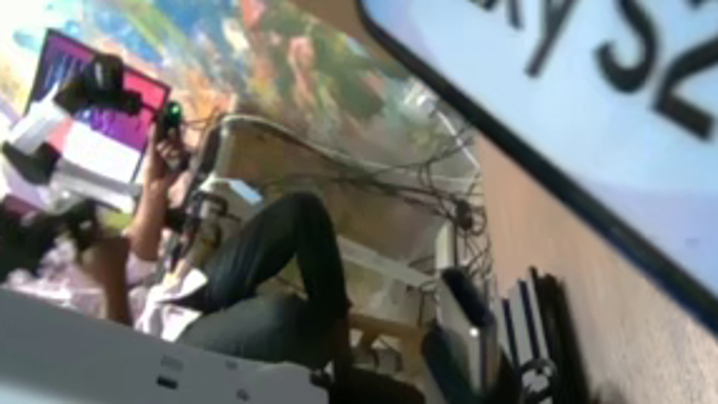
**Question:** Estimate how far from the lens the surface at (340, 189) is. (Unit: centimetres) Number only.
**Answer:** 257

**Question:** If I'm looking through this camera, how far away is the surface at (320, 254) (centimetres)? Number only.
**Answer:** 184

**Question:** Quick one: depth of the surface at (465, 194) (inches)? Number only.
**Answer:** 105

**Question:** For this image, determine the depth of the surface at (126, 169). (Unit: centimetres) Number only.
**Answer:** 223

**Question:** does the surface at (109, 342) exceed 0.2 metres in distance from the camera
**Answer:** yes

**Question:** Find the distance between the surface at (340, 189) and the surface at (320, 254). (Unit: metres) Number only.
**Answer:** 0.75

